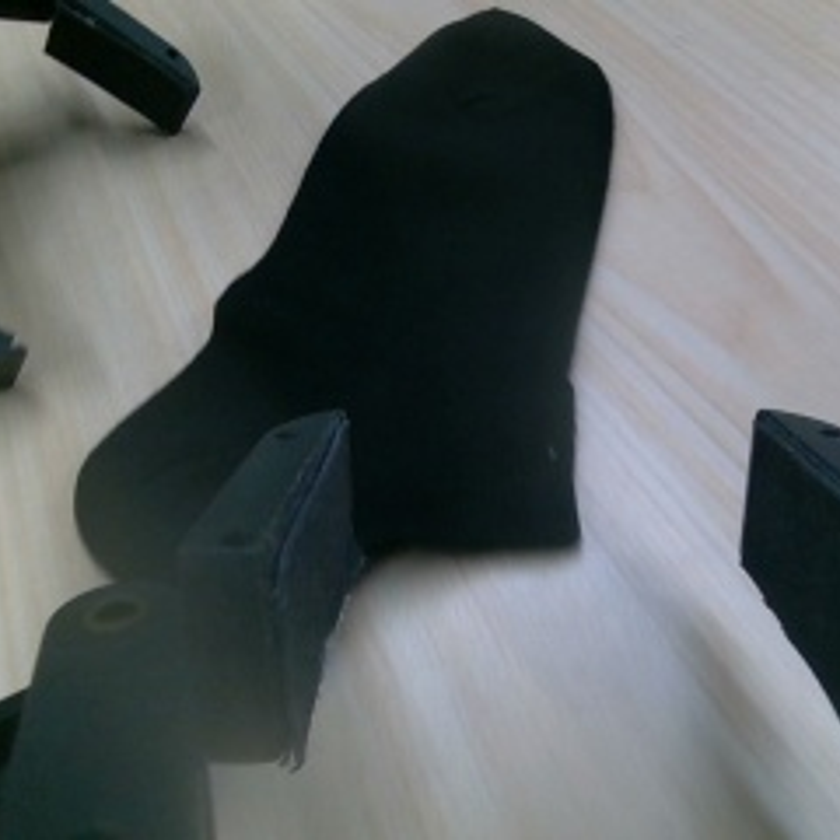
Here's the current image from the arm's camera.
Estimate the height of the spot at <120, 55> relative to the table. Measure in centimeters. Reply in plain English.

Its height is 2.3 centimetres.

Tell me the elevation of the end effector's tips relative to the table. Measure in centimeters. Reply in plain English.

I'd estimate 3.5 centimetres.

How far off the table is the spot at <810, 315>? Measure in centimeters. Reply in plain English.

It's 0.0 centimetres up.

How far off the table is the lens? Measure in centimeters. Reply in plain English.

It's 13.2 centimetres up.

